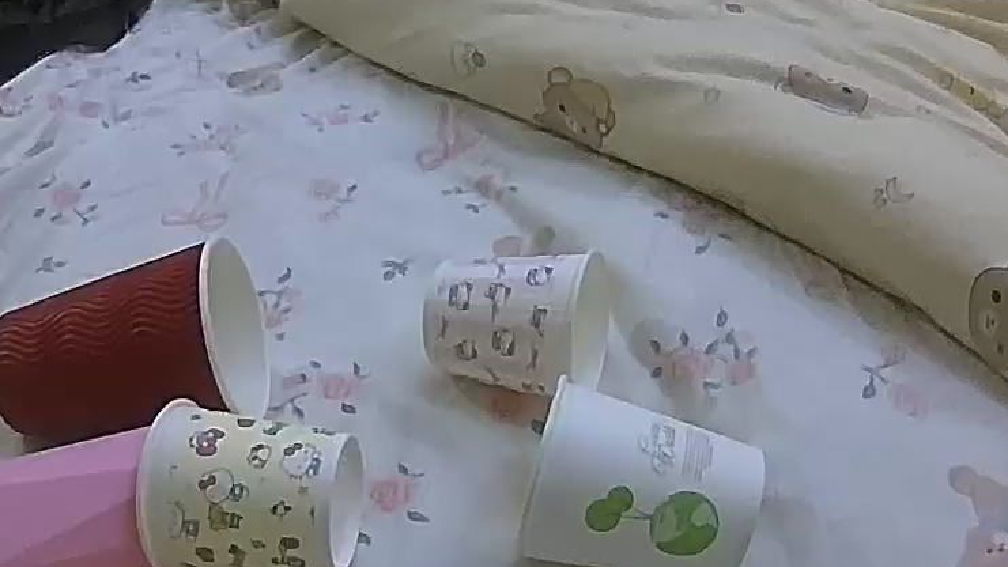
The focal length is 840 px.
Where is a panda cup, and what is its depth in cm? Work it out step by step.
Pixel: (514, 322)
Edge pixels: (512, 257), (519, 393)
Apparent size = sqrt((519 - 512)^2 + (393 - 257)^2) = 136 px
Actual size ≈ 5.9 cm
Depth = focal length * actual size / apparent size = 840 * 5.9 / 136 = 36.4 cm
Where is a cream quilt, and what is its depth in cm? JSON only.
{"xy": [888, 23], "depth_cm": 47.1}
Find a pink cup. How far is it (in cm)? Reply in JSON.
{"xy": [55, 520], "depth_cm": 29.2}
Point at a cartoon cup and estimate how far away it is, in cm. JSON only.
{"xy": [252, 492], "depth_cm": 28.9}
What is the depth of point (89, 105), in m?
0.650
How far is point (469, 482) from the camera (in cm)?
34.9
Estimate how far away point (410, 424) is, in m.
0.378
